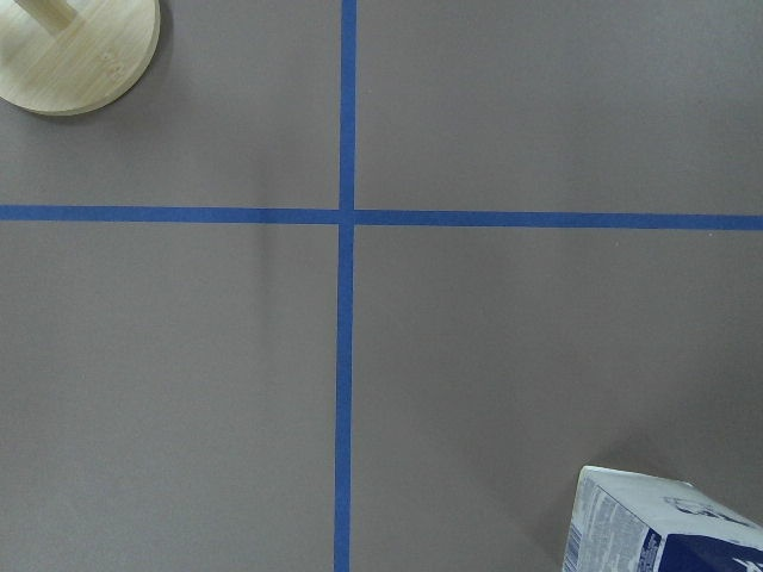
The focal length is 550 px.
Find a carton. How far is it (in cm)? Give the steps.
Location: (637, 523)
Endpoints: (572, 518), (746, 518)
Size in pixels = 746 - 572 = 174 px
True size ~ 9.6 cm
Depth = focal length * true size / size in pixels = 550 * 9.6 / 174 = 30.3 cm
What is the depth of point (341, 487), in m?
0.363
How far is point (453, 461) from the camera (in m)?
0.365
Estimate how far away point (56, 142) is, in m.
0.371
